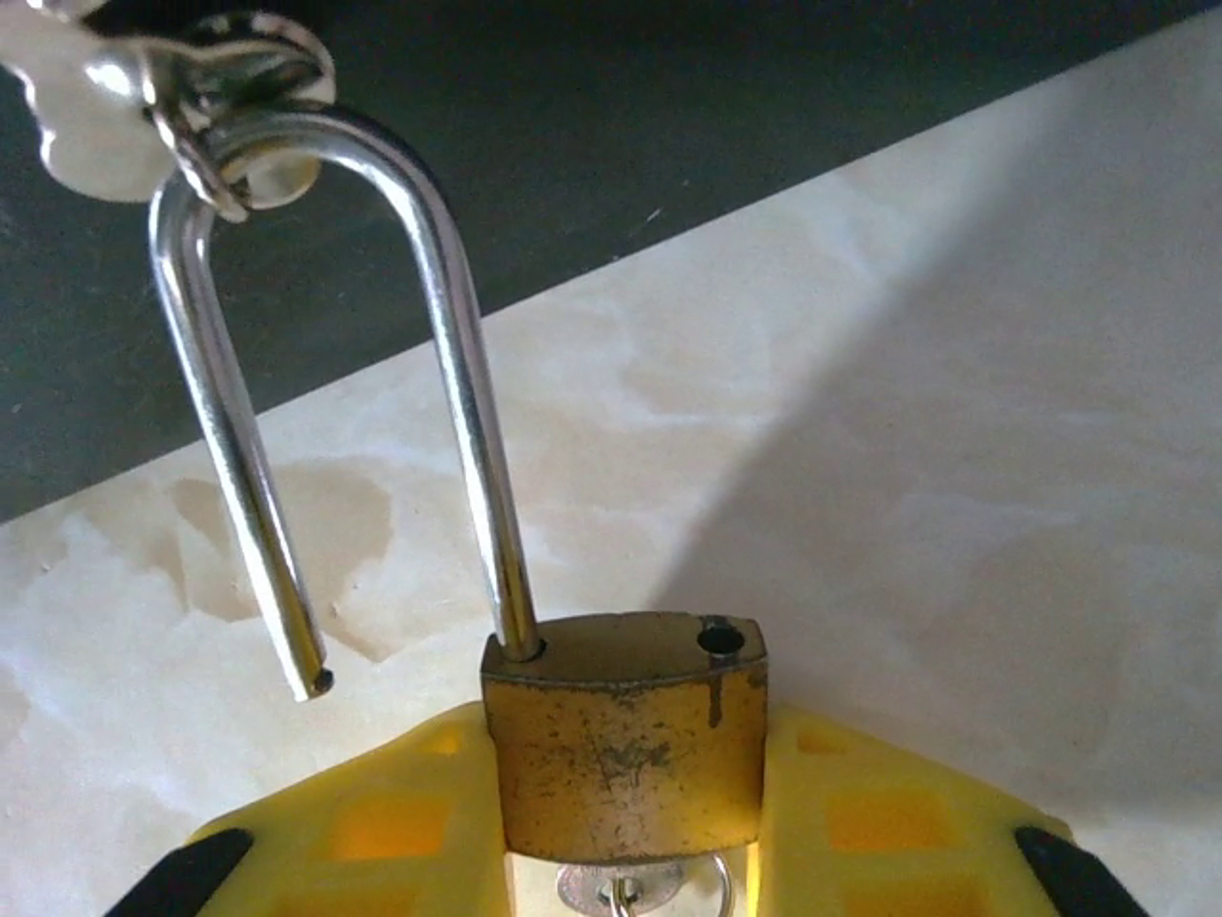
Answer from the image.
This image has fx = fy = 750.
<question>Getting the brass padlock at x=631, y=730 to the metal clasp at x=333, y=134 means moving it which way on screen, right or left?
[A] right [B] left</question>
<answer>[B]</answer>
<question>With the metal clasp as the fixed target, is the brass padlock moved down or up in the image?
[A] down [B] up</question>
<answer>[B]</answer>
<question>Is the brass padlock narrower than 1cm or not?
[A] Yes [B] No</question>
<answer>[B]</answer>
